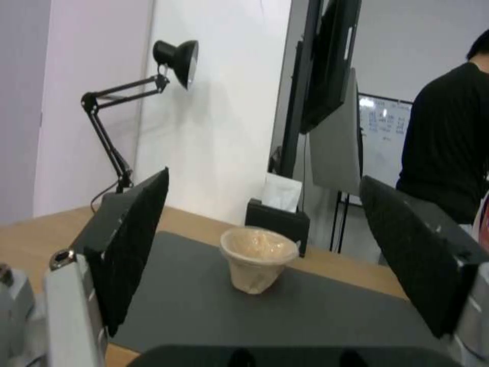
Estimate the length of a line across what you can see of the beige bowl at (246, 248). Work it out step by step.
Actual span: about 13.2 cm
Opposite edges: (227, 230), (277, 276)
Apparent span = sqrt((277 - 227)^2 + (276 - 230)^2) = 68 px
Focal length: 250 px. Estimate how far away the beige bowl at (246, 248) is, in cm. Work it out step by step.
Depth = focal length * actual span / apparent span = 250 * 13.2 / 68 = 48.5 cm
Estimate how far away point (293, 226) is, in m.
0.759
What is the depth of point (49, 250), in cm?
46.4
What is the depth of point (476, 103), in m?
1.109
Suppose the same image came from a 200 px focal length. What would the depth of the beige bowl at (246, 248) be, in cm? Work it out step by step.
Depth = focal length * actual span / apparent span = 200 * 13.2 / 68 = 38.8 cm
